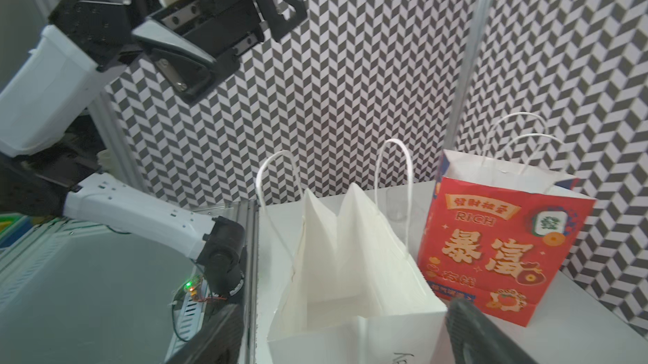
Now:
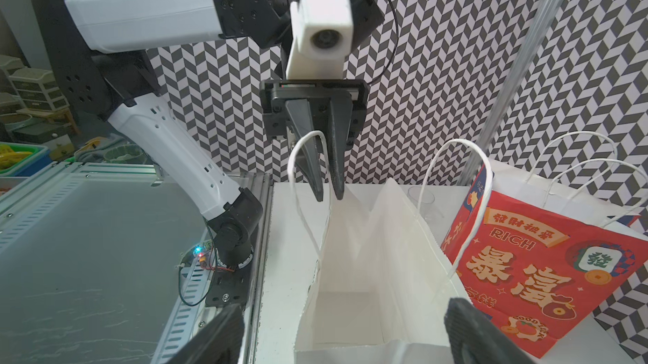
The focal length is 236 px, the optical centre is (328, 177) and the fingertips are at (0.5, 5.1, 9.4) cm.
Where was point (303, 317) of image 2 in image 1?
[278, 314]
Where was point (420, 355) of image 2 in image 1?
[383, 326]
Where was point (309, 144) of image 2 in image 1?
[277, 165]
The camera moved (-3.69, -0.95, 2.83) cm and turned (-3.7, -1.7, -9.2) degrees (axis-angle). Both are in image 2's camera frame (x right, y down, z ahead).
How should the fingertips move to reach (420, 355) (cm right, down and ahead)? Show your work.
Same point in image 1: (383, 326)
Lens distortion: small
Corrected for the turn = (383, 326) rotated by (3.7, 1.7, 9.2) degrees = (366, 313)
Shift in x = 366 − 420 = -54 px
Pixels from centre = 366 − 328 = 38 px
Depth = (focal length × move right − pixels from centre × move ahead) / shift = (236 × (-3.69) − 38 × 2.83) / (-54) = (-870.84 − 107.54) / (-54) = -978.38 / (-54) = 18.1 cm
Right of the camera ≈ 7.0 cm
Down from the camera ≈ 12.8 cm
From the fingertips = (right, down, depth) − fingertips = (7.0, 12.8, 18.1) − (0.5, 5.1, 9.4) = (6.5, 7.7, 8.7) cm
Would closing now pinch that exact spot? no
